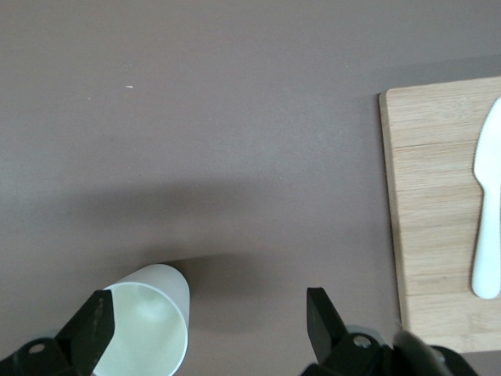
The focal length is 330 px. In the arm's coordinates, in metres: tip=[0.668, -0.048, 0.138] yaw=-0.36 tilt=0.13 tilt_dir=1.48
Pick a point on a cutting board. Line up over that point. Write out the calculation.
Cutting board: at (431, 121)
Where the gripper would land: (223, 239)
Error right in the image ≈ 0.185 m
Error up in the image ≈ 0.103 m
Image right, in the arm's axes = (cos(yaw), sin(yaw)) = (cos(-0.36), sin(-0.36)) = (0.936, -0.352)
Image up, in the arm's axes = (-sin(yaw), cos(yaw)) = (0.352, 0.936)
Move = error right × image right + error up × image up = 0.185 × (0.936, -0.352) + 0.103 × (0.352, 0.936) = (0.209, 0.031) m
Target = tip + move = (0.668, -0.048) + (0.209, 0.031) = (0.877, -0.017) m
Length of the move = √(0.209² + 0.031²) = 0.211 m
Lined up to begin with (within 0.02 m)? 0.211 ≥ 0.02, so no
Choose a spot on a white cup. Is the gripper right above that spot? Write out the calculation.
White cup: at (150, 299)
Where the gripper would land: (223, 239)
Error right in the image ≈ -0.068 m
Error up in the image ≈ -0.055 m
Image right, in the arm's axes = (cos(yaw), sin(yaw)) = (cos(-0.36), sin(-0.36)) = (0.936, -0.352)
Image up, in the arm's axes = (-sin(yaw), cos(yaw)) = (0.352, 0.936)
Move = error right × image right + error up × image up = -0.068 × (0.936, -0.352) + (-0.055) × (0.352, 0.936) = (-0.083, -0.028) m
Target = tip + move = (0.668, -0.048) + (-0.083, -0.028) = (0.585, -0.076) m
Length of the move = √((-0.083)² + (-0.028)²) = 0.088 m
Lined up (within 0.02 m)? 0.088 ≥ 0.02, so no
